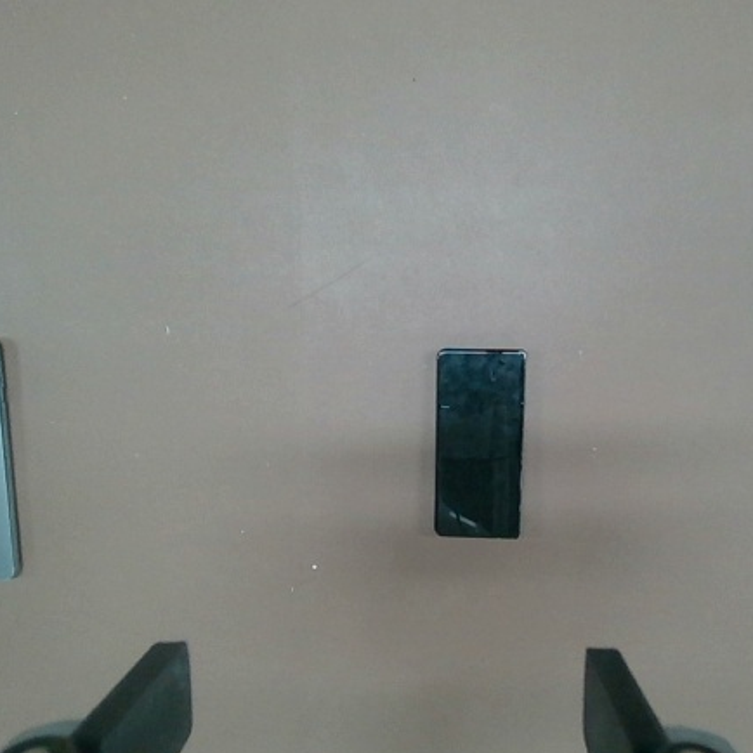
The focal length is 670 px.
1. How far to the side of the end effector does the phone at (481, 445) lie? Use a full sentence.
The left/right displacement of the phone at (481, 445) relative to the tool tip is 5.0 cm right.
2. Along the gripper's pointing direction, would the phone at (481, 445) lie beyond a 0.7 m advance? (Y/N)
N
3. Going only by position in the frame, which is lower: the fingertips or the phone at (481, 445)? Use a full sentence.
In the frame, the fingertips appear lower than the phone at (481, 445).
